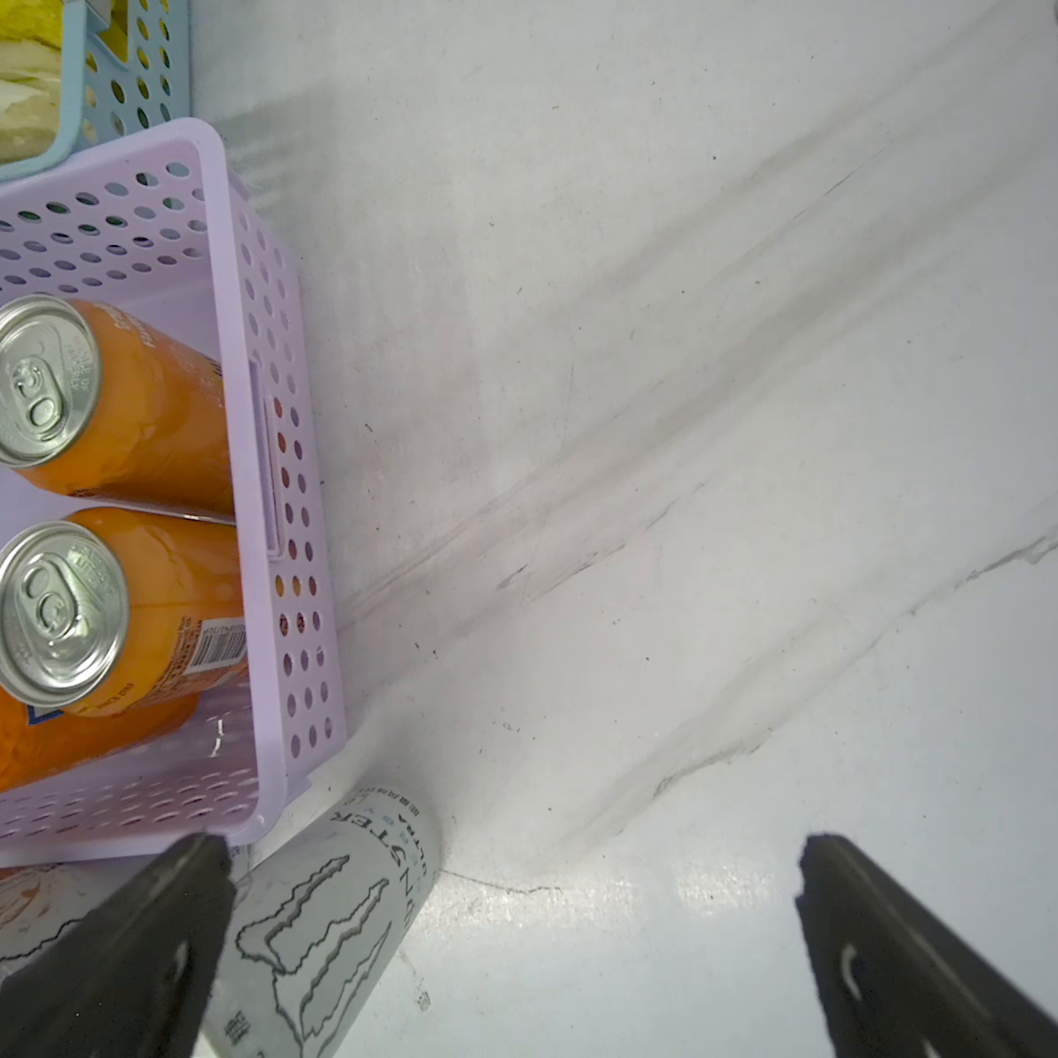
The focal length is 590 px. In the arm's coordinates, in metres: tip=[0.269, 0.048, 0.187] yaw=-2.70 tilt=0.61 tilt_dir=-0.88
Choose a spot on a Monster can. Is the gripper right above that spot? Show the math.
Monster can: pixel (323, 926)
Going straight down, the gripper lands at: (586, 704)
Offset right in the picture ≈ -0.074 m
Offset up in the picture ≈ -0.050 m
Picture right, in the arm's axes = (cos(yaw), sin(yaw)) = (cos(-2.70), sin(-2.70)) = (-0.904, -0.427)
Picture up, in the arm's axes = (-sin(yaw), cos(yaw)) = (0.427, -0.904)
Move = offset right × picture right + offset up × picture up = -0.074 × (-0.904, -0.427) + (-0.050) × (0.427, -0.904) = (0.046, 0.077) m
New position = tip + move = (0.269, 0.048) + (0.046, 0.077) = (0.315, 0.125) m
Distance to move = √(0.046² + 0.077²) = 0.090 m
Lined up (within 0.02 m)? 0.090 ≥ 0.02, so no
